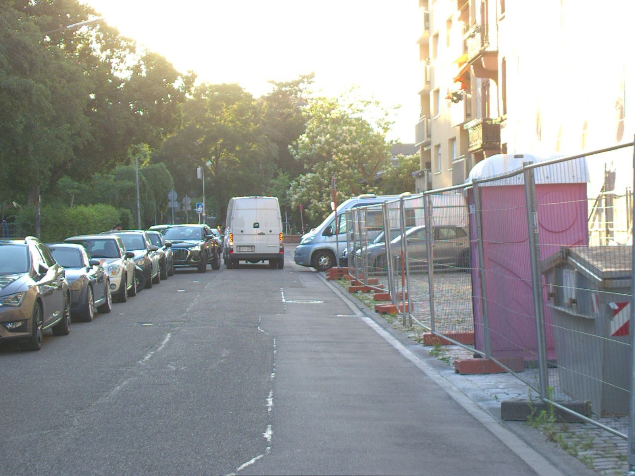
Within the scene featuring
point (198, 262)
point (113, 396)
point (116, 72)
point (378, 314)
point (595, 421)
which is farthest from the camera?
point (116, 72)

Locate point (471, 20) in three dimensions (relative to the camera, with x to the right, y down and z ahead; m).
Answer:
(6.75, -9.50, 59.76)

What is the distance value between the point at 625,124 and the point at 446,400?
16721 millimetres

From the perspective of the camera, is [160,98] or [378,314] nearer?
[378,314]

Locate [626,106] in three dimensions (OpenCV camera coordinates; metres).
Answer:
(6.28, -2.65, 27.75)

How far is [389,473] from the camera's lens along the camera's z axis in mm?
8486

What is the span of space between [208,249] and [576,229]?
3029 centimetres

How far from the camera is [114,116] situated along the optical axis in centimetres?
5150

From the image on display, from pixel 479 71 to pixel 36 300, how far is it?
4487 cm

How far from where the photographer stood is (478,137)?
59.8 meters

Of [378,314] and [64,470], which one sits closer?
[64,470]

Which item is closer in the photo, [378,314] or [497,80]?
[378,314]

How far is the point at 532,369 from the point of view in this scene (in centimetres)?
1185

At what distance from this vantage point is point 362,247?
38369mm

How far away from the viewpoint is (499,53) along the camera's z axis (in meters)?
48.3

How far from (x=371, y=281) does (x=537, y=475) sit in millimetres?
26421

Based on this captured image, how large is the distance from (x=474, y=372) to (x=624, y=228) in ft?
45.1

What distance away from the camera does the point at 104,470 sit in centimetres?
847

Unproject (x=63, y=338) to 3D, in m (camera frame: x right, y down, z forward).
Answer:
(-3.61, 1.41, 19.24)

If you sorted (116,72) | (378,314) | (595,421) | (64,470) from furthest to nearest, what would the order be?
(116,72), (378,314), (595,421), (64,470)

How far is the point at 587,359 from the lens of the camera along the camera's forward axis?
1140cm

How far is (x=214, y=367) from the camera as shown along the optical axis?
14.7 m

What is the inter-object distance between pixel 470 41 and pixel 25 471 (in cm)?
5086
